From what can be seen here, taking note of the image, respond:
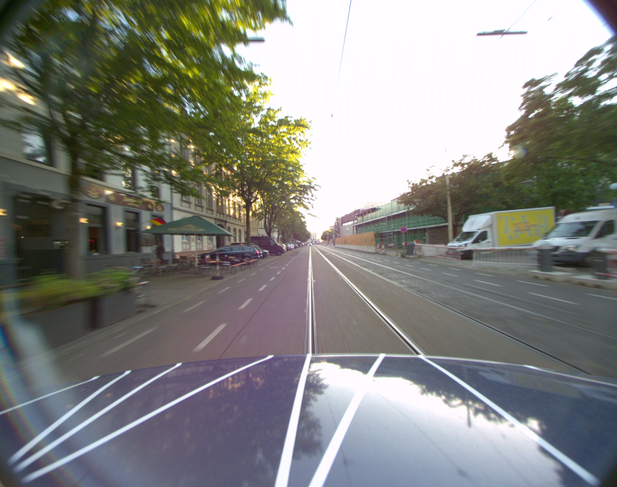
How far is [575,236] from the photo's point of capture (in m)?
9.93

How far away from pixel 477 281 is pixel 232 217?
1083 inches

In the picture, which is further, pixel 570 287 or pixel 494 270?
pixel 494 270

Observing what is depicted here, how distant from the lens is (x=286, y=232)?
4801cm

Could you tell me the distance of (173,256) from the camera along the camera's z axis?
1668 cm

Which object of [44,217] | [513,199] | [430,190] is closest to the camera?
[44,217]

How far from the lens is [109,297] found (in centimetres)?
436

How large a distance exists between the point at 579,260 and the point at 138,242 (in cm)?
2279

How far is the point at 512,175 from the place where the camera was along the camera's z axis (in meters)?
11.4

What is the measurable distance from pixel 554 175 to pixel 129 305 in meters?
31.0

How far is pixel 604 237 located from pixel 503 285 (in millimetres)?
6127

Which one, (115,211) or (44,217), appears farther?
(115,211)

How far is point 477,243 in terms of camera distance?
15.2 metres

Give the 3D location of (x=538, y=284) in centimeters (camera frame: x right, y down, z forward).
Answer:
(841, 142, 797)

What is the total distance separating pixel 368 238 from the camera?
32288 mm

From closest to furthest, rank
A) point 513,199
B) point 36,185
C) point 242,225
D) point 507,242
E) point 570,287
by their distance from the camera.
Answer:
point 570,287
point 36,185
point 507,242
point 513,199
point 242,225

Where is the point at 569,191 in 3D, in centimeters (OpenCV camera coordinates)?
(2300, -484, 1916)

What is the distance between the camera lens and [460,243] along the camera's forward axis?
629 inches

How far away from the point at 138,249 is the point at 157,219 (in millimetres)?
2862

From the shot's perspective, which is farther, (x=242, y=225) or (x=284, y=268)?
(x=242, y=225)

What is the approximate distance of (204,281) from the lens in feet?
33.2

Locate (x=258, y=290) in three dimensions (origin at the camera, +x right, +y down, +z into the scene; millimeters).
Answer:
(-1874, 1630, 7884)

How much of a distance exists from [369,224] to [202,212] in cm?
3984
